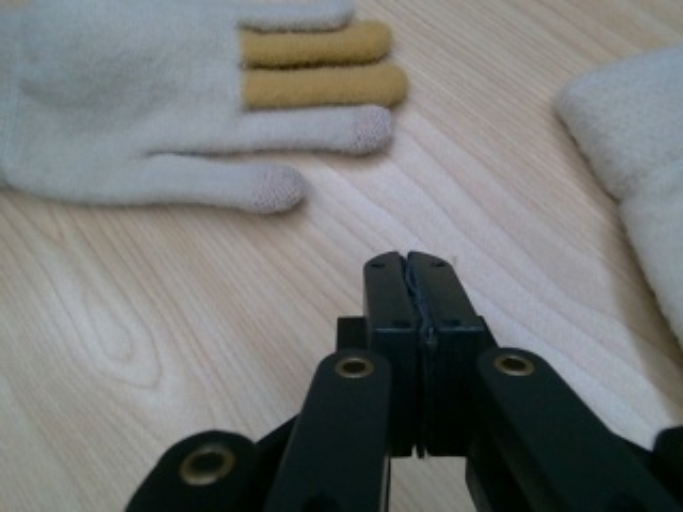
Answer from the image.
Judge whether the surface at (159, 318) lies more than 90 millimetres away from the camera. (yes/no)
yes
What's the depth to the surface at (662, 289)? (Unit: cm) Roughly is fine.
~15 centimetres
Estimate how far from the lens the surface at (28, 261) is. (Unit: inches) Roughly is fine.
~7 inches
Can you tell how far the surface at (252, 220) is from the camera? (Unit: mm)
~174 millimetres
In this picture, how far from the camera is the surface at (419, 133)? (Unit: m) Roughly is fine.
~0.19 metres
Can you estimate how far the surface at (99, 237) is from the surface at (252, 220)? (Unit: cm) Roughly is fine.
~6 centimetres
